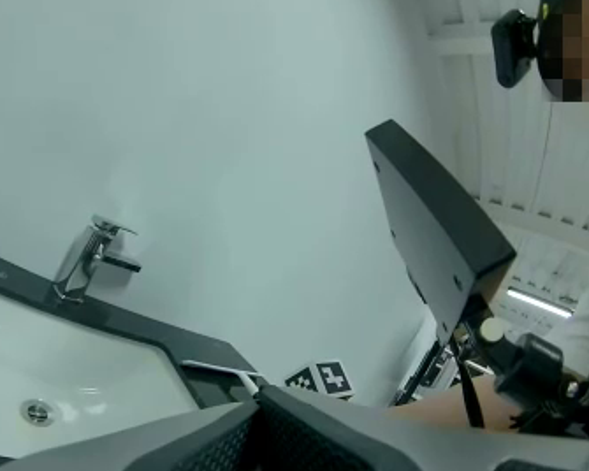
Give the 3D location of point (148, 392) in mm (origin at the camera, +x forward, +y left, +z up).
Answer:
(329, 222, -243)

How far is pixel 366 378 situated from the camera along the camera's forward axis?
6.018ft

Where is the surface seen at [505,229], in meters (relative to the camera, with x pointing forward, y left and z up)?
(2.419, -2.170, 0.102)

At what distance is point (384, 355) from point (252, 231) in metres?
1.764

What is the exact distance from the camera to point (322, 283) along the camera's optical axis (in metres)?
1.058

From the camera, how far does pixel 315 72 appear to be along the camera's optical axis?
0.772 meters

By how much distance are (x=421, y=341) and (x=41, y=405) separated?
126.71 inches

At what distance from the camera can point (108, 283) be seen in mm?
484

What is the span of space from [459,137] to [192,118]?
215.8cm

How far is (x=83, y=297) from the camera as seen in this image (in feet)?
1.410

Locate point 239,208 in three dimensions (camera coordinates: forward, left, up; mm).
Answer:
(694, 143, 74)

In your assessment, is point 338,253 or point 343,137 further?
point 338,253

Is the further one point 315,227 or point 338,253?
point 338,253

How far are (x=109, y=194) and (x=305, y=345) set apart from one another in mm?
947

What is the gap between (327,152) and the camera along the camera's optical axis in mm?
893

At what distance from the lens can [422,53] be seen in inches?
49.98

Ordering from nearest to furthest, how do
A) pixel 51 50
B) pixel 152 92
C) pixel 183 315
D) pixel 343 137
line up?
pixel 51 50 → pixel 152 92 → pixel 183 315 → pixel 343 137

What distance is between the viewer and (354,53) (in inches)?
34.55

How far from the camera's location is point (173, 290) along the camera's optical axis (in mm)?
605

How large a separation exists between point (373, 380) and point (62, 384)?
2.241 meters

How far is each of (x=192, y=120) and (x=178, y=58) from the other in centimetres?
13.8

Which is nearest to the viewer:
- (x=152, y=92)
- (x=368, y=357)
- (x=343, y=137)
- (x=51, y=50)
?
(x=51, y=50)
